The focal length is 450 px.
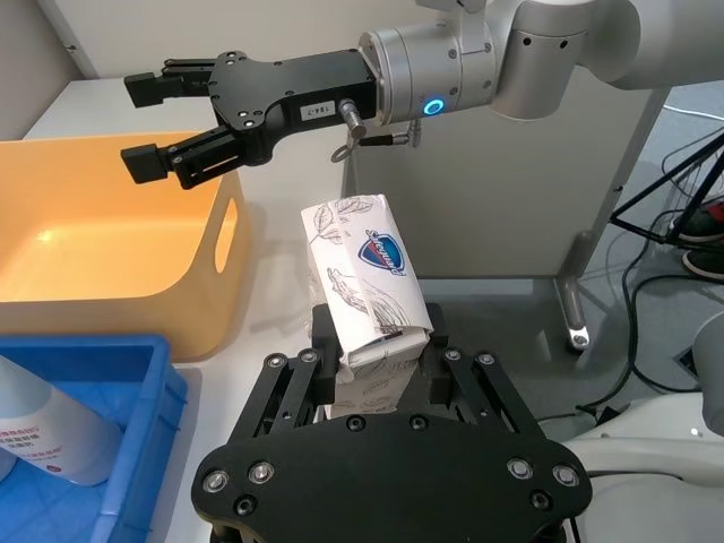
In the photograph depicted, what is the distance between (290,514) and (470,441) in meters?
0.045

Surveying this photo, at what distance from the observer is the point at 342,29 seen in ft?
2.389

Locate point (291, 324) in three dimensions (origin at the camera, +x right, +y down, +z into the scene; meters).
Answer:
(-0.068, 0.050, 0.433)

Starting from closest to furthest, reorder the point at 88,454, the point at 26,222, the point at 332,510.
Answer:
the point at 332,510 < the point at 88,454 < the point at 26,222

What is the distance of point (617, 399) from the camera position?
1160 mm

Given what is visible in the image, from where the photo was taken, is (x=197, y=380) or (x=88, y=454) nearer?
(x=88, y=454)

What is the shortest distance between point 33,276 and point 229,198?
24.8 centimetres

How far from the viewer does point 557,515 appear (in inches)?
3.58

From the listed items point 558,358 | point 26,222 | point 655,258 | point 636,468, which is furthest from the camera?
point 655,258

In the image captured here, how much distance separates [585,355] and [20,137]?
1368mm

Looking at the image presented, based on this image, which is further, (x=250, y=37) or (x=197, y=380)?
(x=250, y=37)

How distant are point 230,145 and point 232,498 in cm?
18.7

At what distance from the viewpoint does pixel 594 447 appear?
0.627 meters

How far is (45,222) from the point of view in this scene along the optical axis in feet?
1.587

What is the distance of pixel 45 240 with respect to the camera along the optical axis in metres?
0.493

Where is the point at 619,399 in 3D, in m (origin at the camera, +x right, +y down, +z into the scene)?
(0.679, 0.335, 1.159)

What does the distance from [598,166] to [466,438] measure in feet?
3.482

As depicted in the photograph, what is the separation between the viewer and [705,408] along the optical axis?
38.8 cm

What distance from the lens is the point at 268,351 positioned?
0.416 m

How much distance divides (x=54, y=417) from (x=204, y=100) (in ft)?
1.874

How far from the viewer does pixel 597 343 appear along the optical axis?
1278 mm

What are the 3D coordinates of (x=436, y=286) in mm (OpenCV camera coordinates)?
(241, 46, 1433)

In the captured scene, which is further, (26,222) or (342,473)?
(26,222)
